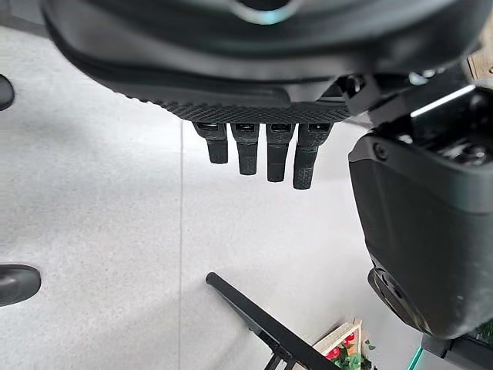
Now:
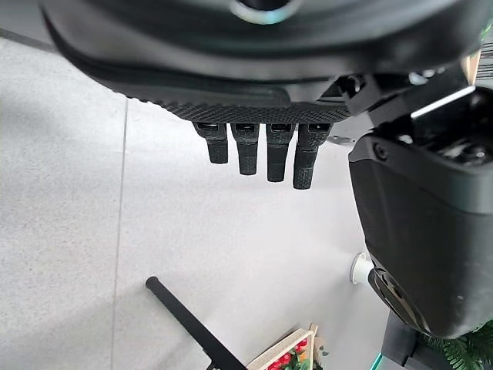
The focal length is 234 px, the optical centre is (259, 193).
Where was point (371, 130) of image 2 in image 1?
on the gripper
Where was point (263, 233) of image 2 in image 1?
[307, 226]
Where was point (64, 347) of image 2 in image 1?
[138, 343]
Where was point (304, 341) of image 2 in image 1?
[352, 335]
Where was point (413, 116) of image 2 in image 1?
on the gripper
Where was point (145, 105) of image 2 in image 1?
hidden
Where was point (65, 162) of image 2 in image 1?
[132, 164]
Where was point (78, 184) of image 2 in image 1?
[144, 185]
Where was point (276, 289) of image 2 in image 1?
[321, 282]
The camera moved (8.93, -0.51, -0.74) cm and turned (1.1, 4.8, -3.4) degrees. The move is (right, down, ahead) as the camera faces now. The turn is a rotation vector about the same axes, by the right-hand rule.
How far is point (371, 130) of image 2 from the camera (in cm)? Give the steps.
Match in image 1: it moves with the camera, so can't triangulate
Depth ≈ 6.7 cm
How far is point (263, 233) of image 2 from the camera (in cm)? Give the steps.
Match in image 1: (307, 226)
Lens distortion: small
Without the rotation = (307, 226) rotated by (-1.1, -4.8, 3.4) degrees = (285, 232)
Disparity in x = 285 − 263 = 22 px
Pixels from centre = 285 − 259 = 26 px
Depth = (focal length × move right − pixels from centre × move ahead) ÷ disparity = (234 × 8.93 − 26 × (-0.74)) ÷ 22 = (2089.62 − (-19.24)) ÷ 22 = 2108.86 ÷ 22 = 95.9 cm
